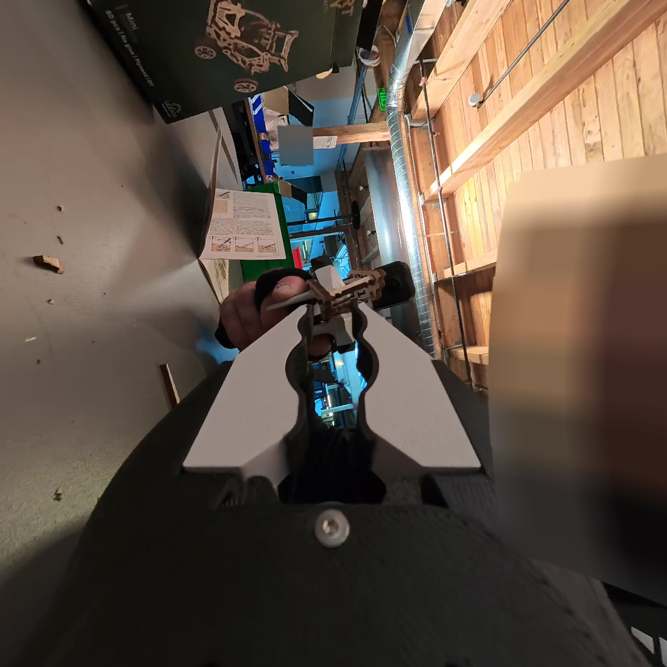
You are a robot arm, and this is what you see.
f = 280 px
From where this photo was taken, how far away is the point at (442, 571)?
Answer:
0.044 metres
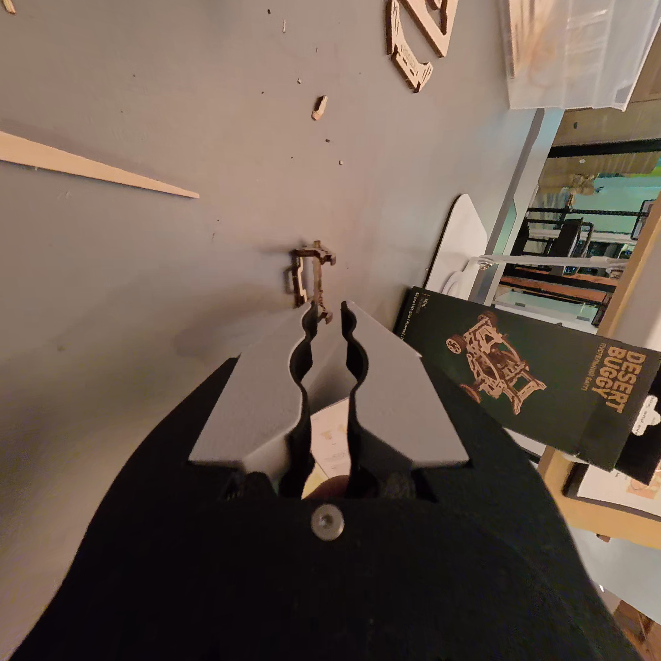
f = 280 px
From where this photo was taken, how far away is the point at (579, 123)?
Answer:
2.432 metres
